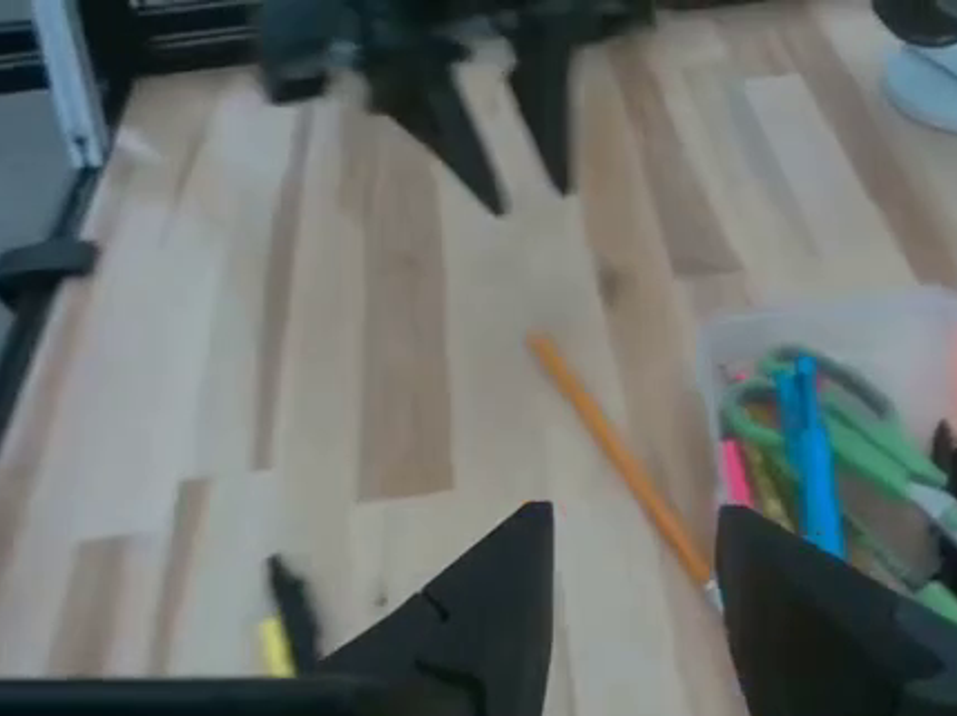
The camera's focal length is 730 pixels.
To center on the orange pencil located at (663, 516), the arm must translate right.
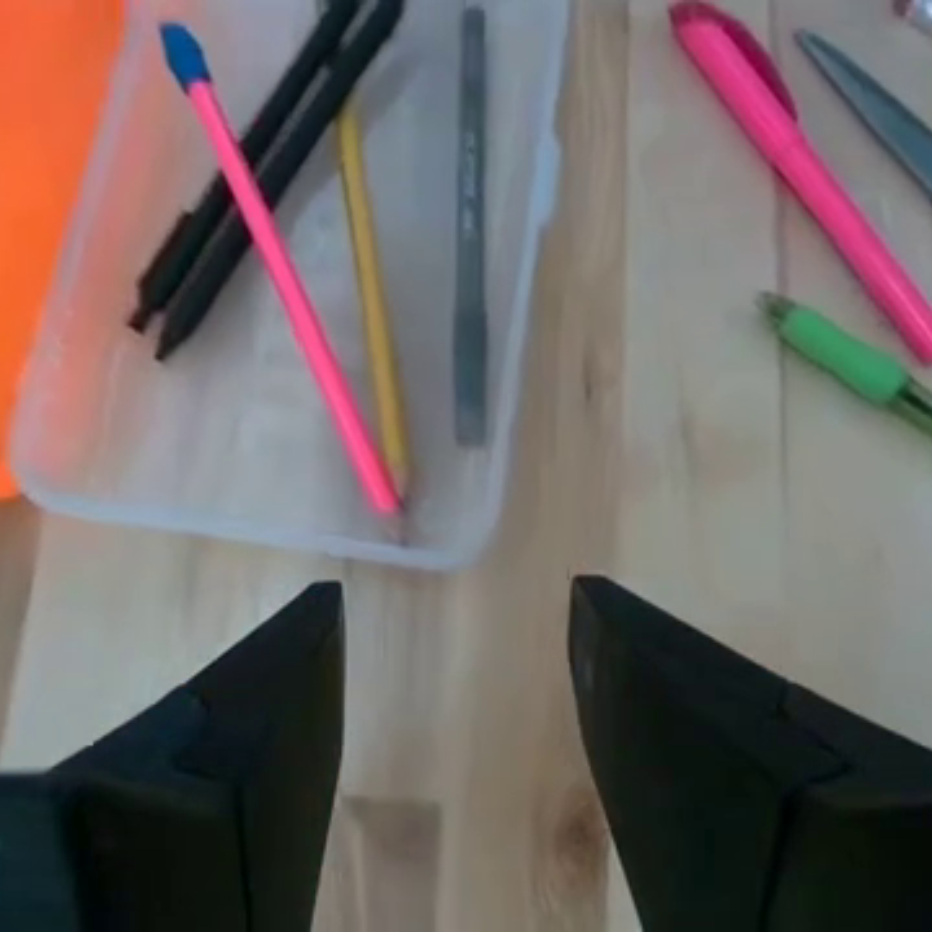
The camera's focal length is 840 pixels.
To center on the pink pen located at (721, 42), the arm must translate right.
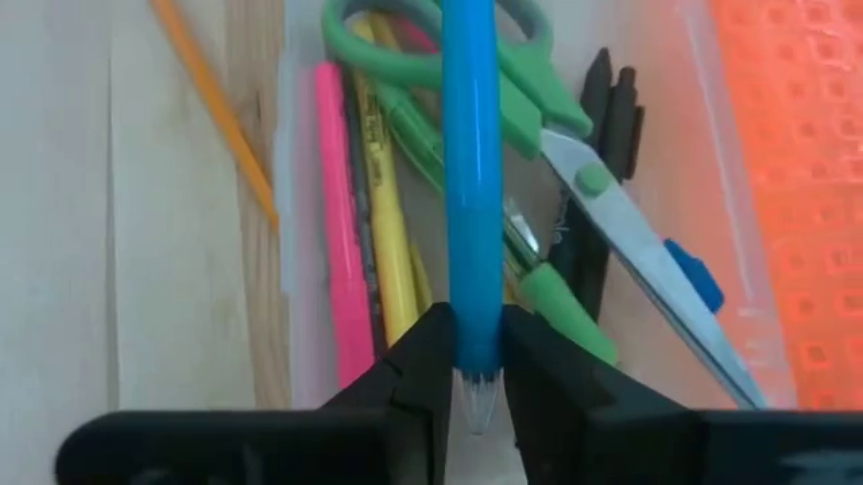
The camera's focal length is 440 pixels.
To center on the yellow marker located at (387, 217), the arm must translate left.
